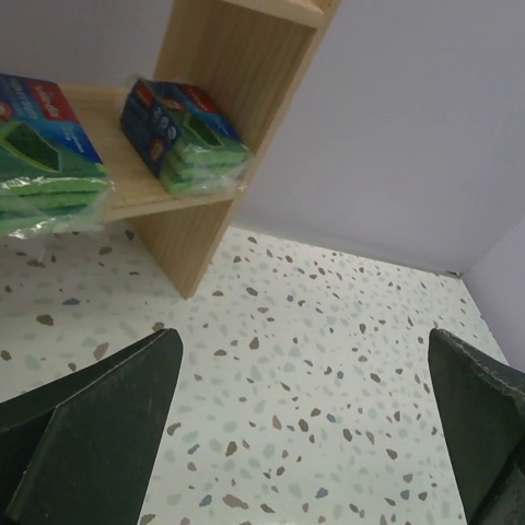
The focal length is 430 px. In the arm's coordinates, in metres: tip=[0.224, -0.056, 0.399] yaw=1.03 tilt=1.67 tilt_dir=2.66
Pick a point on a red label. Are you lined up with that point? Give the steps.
Red label: pixel (55, 108)
Spot straight below the gripper: below the picture
Offset right in the picture ≈ -0.175 m
Offset up in the picture ≈ 0.243 m
Picture right, in the arm's axes = (cos(yaw), sin(yaw)) = (cos(1.03), sin(1.03)) = (0.515, 0.857)
Picture up, in the arm's axes = (-sin(yaw), cos(yaw)) = (-0.857, 0.515)
Move = offset right × picture right + offset up × picture up = -0.175 × (0.515, 0.857) + 0.243 × (-0.857, 0.515) = (-0.298, -0.025) m
Goal = tip + move = (0.224, -0.056) + (-0.298, -0.025) = (-0.074, -0.081) m
Distance to move = √((-0.298)² + (-0.025)²) = 0.299 m
Lined up (within 0.02 m)? 0.299 ≥ 0.02, so no
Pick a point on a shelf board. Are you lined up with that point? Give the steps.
Shelf board: pixel (311, 16)
Spot straight below the gripper: below the picture
Offset right in the picture ≈ -0.018 m
Offset up in the picture ≈ 0.330 m
Picture right, in the arm's axes = (cos(yaw), sin(yaw)) = (cos(1.03), sin(1.03)) = (0.515, 0.857)
Picture up, in the arm's axes = (-sin(yaw), cos(yaw)) = (-0.857, 0.515)
Move = offset right × picture right + offset up × picture up = -0.018 × (0.515, 0.857) + 0.330 × (-0.857, 0.515) = (-0.292, 0.155) m
Goal = tip + move = (0.224, -0.056) + (-0.292, 0.155) = (-0.068, 0.099) m
Distance to move = √((-0.292)² + 0.155²) = 0.331 m
Lined up (within 0.02 m)? 0.331 ≥ 0.02, so no
